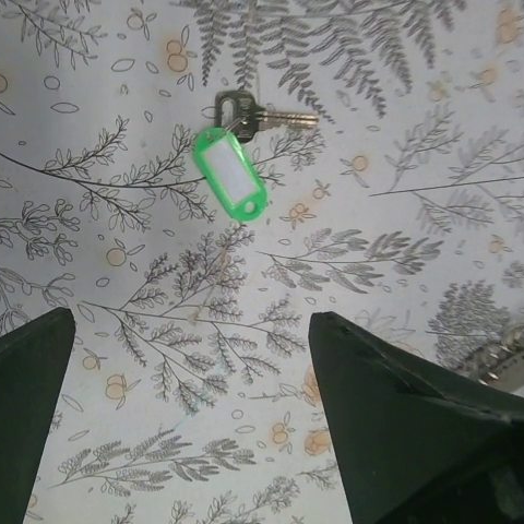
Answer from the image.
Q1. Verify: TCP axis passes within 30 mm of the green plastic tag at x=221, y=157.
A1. Yes

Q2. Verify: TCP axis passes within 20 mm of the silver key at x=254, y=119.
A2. No

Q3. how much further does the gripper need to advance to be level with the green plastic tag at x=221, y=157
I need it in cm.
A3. 8.7 cm

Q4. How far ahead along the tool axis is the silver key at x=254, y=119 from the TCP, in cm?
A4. 10.3 cm

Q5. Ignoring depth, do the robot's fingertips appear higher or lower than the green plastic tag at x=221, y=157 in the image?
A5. Lower

